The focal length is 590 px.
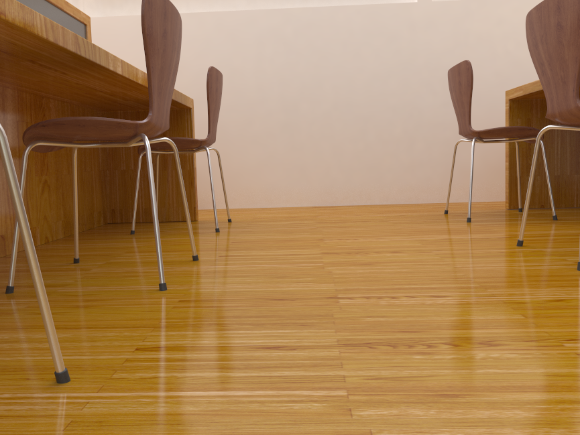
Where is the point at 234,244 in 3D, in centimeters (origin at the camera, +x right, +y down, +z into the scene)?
(-19, 10, 206)

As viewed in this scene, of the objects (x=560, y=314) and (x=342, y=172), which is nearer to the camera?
(x=560, y=314)

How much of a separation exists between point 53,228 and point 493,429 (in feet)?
6.71

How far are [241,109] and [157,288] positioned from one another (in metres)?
2.43

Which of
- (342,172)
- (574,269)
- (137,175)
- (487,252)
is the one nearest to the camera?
(574,269)

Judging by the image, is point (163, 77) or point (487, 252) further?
point (487, 252)

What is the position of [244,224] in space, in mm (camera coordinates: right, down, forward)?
(-211, 31, 2746)

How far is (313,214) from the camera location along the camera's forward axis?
312 centimetres

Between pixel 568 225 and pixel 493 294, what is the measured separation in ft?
4.32

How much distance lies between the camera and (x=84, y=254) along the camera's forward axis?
193 cm

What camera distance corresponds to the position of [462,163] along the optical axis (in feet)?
12.0

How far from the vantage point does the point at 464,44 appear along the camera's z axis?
358 cm

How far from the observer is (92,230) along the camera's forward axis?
2.67m

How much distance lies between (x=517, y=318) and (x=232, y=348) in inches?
19.6

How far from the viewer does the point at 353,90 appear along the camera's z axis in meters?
3.62

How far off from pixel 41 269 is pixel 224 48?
90.6 inches

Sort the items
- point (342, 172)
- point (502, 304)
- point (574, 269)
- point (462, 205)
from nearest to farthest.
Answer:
point (502, 304), point (574, 269), point (462, 205), point (342, 172)

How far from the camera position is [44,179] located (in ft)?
7.36

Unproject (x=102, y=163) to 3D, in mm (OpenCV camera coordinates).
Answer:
(-925, -267, 2897)

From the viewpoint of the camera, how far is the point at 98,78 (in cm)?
183

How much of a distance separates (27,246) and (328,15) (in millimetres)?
3170

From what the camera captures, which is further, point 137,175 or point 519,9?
point 519,9

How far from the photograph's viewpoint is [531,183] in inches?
70.9
